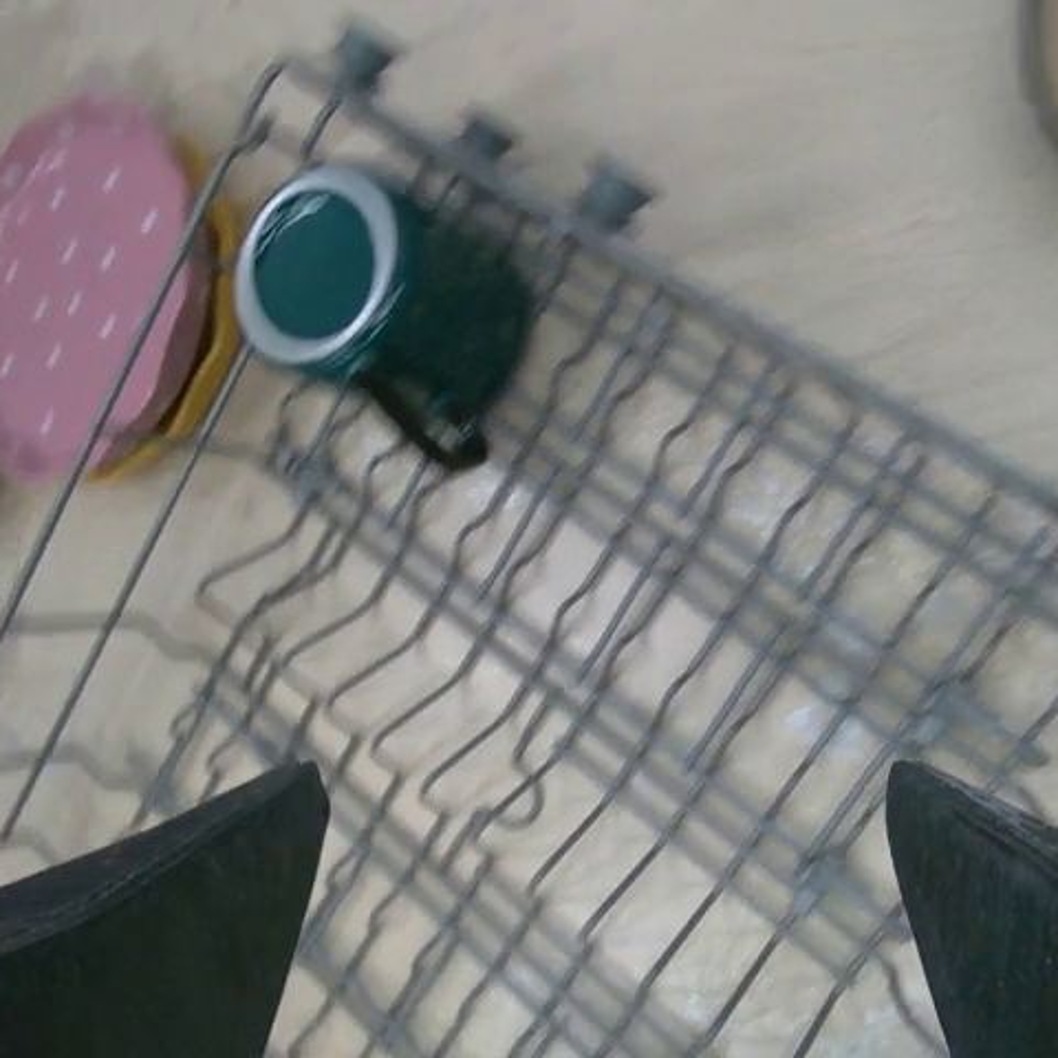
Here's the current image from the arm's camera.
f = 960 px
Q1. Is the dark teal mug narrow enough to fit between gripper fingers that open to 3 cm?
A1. No.

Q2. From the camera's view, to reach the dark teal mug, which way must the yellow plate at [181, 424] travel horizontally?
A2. Right.

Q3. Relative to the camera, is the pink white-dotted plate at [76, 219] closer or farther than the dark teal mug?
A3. Farther.

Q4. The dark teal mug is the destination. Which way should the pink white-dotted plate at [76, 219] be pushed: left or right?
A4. Right.

